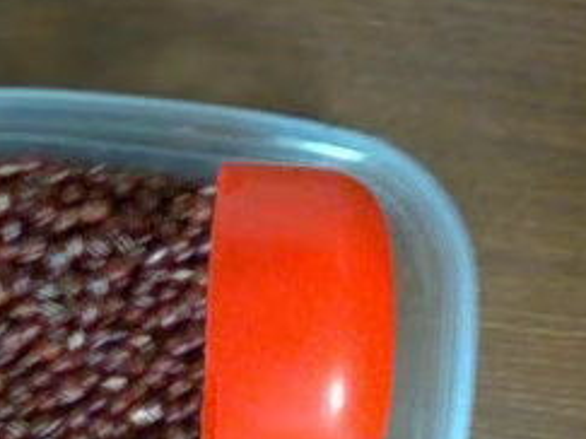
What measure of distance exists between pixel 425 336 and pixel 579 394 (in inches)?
4.28

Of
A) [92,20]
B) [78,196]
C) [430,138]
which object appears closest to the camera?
[78,196]

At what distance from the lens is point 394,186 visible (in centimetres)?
20.7

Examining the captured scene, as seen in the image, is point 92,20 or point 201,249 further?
point 92,20

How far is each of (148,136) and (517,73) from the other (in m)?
0.162

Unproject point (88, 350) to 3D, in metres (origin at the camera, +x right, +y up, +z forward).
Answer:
(-0.055, -0.035, 0.204)

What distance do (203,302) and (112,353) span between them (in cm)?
2.9

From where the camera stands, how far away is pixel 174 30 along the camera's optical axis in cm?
27.5

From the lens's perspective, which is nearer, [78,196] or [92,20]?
[78,196]

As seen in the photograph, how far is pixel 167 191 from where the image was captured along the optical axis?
8.48 inches

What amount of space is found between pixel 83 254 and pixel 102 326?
2.0 centimetres

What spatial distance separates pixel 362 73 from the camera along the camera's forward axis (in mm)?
289

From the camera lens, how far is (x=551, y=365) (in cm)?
28.9

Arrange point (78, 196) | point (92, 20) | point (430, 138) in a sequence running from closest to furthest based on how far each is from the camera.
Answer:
point (78, 196), point (92, 20), point (430, 138)

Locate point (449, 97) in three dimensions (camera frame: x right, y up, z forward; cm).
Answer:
(5.5, 4.3, 29.5)

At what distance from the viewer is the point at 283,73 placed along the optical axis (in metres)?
0.282

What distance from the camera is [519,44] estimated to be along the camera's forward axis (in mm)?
305

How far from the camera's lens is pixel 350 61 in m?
0.289

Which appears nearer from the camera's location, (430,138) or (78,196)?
(78,196)

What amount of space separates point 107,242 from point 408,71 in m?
0.138

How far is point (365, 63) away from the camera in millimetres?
290

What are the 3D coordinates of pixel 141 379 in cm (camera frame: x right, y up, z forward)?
(-4.2, -4.4, 20.9)

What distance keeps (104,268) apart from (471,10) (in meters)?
0.174
